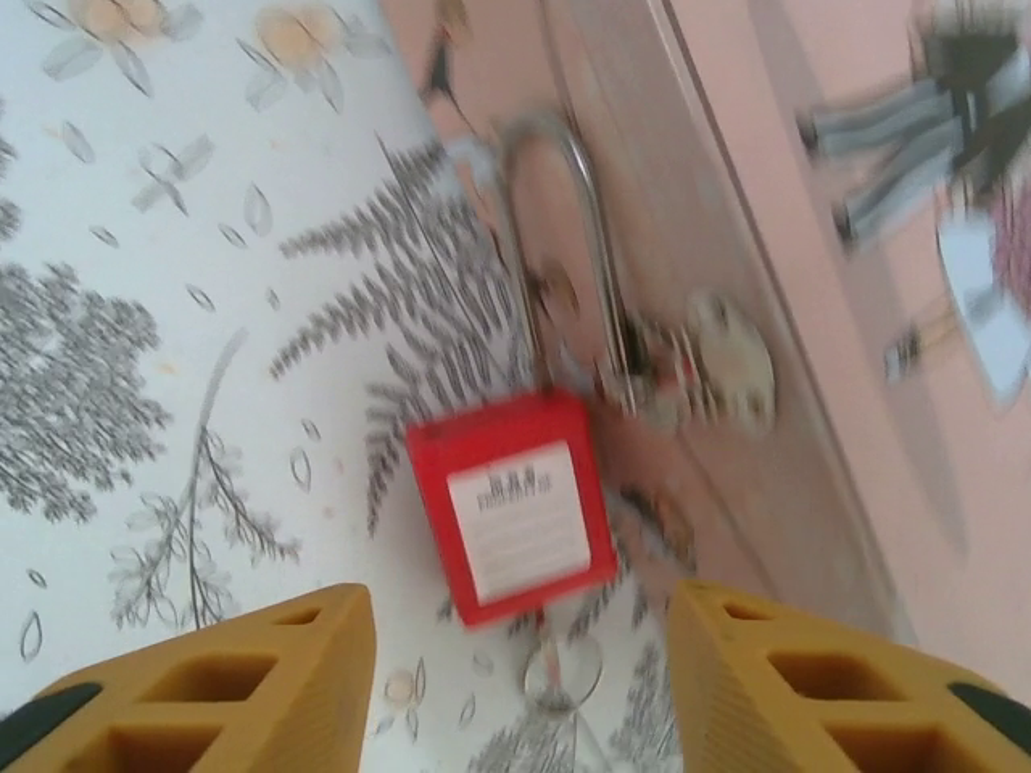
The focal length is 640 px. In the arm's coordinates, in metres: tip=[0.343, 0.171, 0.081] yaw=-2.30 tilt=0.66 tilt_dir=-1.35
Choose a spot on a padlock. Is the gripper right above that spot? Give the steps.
Padlock: pixel (511, 524)
Spot straight below the gripper: (431, 556)
Gap right in the image ≈ 0.017 m
Gap up in the image ≈ 0.007 m
Image right, in the arm's axes = (cos(yaw), sin(yaw)) = (cos(-2.30), sin(-2.30)) = (-0.666, -0.746)
Image up, in the arm's axes = (-sin(yaw), cos(yaw)) = (0.746, -0.666)
Move = gap right × image right + gap up × image up = 0.017 × (-0.666, -0.746) + 0.007 × (0.746, -0.666) = (-0.006, -0.017) m
New position = tip + move = (0.343, 0.171) + (-0.006, -0.017) = (0.337, 0.154) m
Distance to move = √((-0.006)² + (-0.017)²) = 0.018 m
Lined up (within 0.02 m)? 0.018 < 0.02, so yes
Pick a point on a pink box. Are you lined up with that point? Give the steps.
Pink box: pixel (774, 290)
Spot straight below the gripper: (431, 556)
Gap right in the image ≈ 0.032 m
Gap up in the image ≈ 0.048 m
Image right, in the arm's axes = (cos(yaw), sin(yaw)) = (cos(-2.30), sin(-2.30)) = (-0.666, -0.746)
Image up, in the arm's axes = (-sin(yaw), cos(yaw)) = (0.746, -0.666)
Move = gap right × image right + gap up × image up = 0.032 × (-0.666, -0.746) + 0.048 × (0.746, -0.666) = (0.014, -0.056) m
New position = tip + move = (0.343, 0.171) + (0.014, -0.056) = (0.357, 0.115) m
Distance to move = √(0.014² + (-0.056)²) = 0.058 m
Lined up (within 0.02 m)? 0.058 ≥ 0.02, so no
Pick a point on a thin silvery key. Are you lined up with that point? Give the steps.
Thin silvery key: pixel (561, 669)
Spot straight below the gripper: (431, 556)
Gap right in the image ≈ 0.042 m
Gap up in the image ≈ -0.039 m
Image right, in the arm's axes = (cos(yaw), sin(yaw)) = (cos(-2.30), sin(-2.30)) = (-0.666, -0.746)
Image up, in the arm's axes = (-sin(yaw), cos(yaw)) = (0.746, -0.666)
Move = gap right × image right + gap up × image up = 0.042 × (-0.666, -0.746) + (-0.039) × (0.746, -0.666) = (-0.057, -0.005) m
New position = tip + move = (0.343, 0.171) + (-0.057, -0.005) = (0.286, 0.166) m
Distance to move = √((-0.057)² + (-0.005)²) = 0.057 m
Lined up (within 0.02 m)? 0.057 ≥ 0.02, so no
